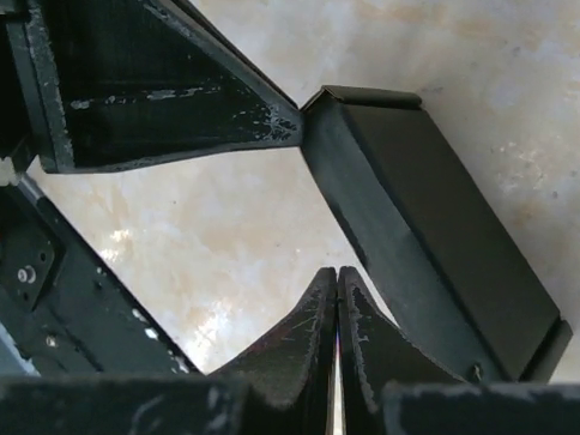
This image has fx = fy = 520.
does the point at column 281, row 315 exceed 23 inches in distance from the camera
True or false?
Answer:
False.
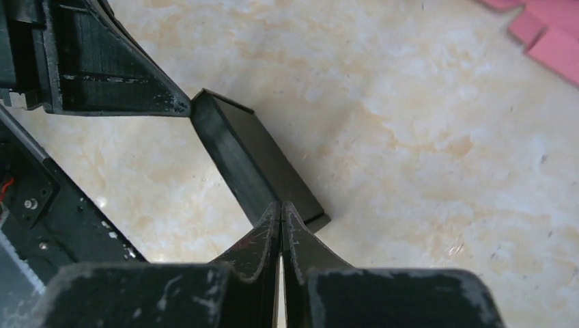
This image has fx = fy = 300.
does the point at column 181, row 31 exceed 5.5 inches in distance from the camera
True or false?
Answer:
True.
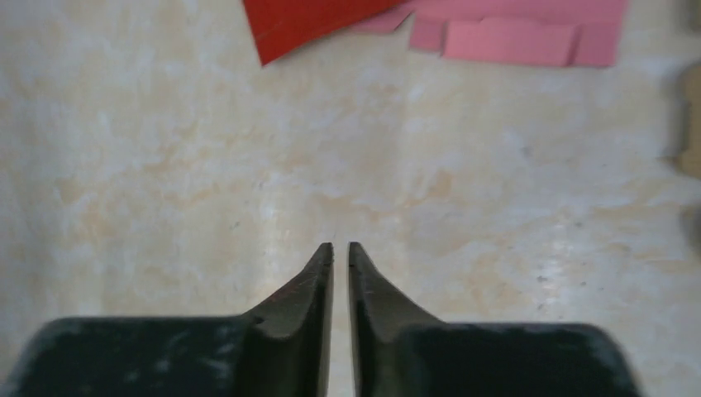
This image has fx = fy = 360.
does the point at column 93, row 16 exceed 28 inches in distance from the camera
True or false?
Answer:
False.
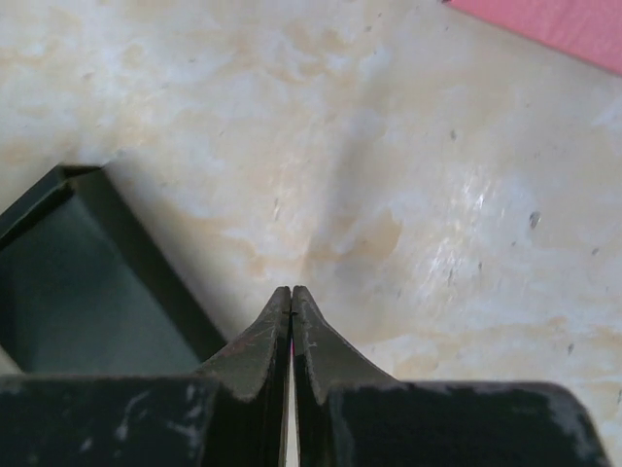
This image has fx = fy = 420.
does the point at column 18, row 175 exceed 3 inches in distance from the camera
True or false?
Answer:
True.
